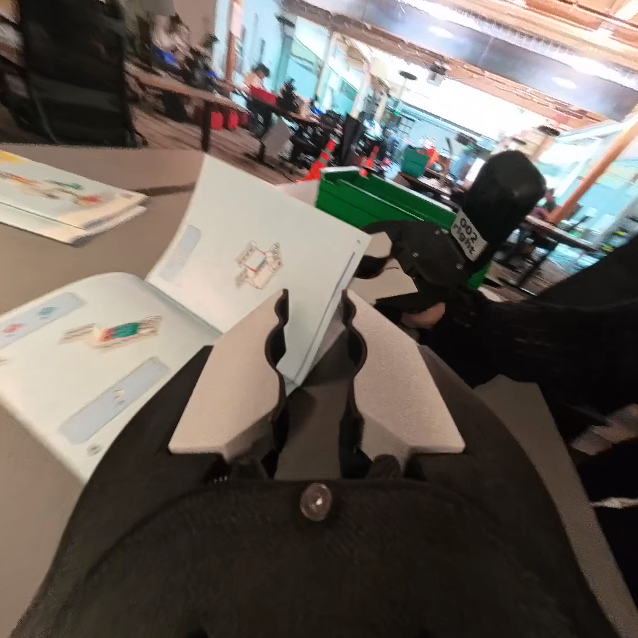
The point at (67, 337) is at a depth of 17 cm.
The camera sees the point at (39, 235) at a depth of 25 cm.
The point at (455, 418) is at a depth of 7 cm.
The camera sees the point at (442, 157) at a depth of 443 cm.
